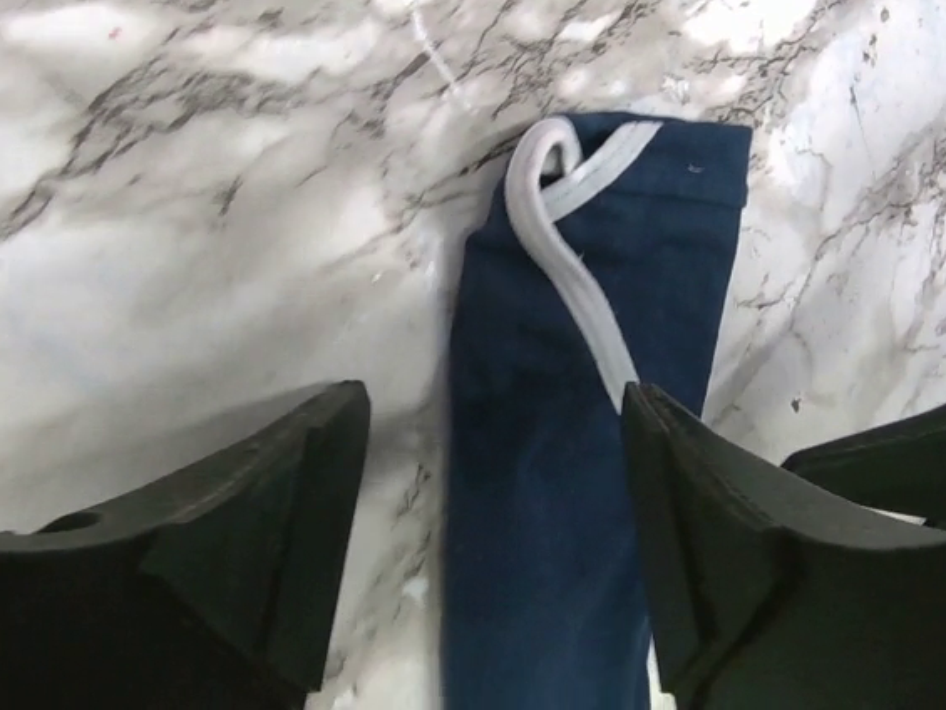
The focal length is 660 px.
To center on the navy cloth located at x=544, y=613, the arm must translate right.
